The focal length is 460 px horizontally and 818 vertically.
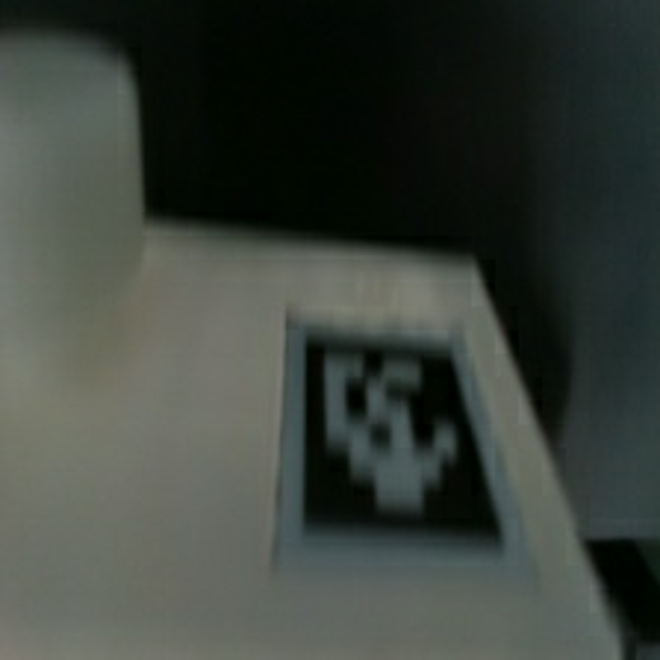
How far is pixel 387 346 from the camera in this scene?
0.080 m

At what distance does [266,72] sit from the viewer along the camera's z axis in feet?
0.286

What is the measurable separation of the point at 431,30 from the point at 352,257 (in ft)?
0.093

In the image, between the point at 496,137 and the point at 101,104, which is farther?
the point at 496,137

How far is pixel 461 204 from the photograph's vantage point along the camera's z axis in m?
0.097

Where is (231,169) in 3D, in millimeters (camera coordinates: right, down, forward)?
(-20, -17, 92)

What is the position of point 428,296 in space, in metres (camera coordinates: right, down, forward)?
(0.018, -0.003, 0.089)

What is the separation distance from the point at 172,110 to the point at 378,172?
40 mm

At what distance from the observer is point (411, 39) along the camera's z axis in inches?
3.45

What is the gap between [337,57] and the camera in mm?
87

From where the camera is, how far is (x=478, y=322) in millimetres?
87

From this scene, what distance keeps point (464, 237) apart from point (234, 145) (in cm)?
4.9

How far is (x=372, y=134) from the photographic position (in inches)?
3.62

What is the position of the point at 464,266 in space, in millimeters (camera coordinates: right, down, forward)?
(27, -7, 97)

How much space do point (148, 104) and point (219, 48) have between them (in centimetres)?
1.5

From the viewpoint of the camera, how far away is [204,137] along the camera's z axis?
3.54 inches

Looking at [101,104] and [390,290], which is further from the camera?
[390,290]

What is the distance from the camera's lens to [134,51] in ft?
0.278

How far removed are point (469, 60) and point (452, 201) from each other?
1.6 centimetres
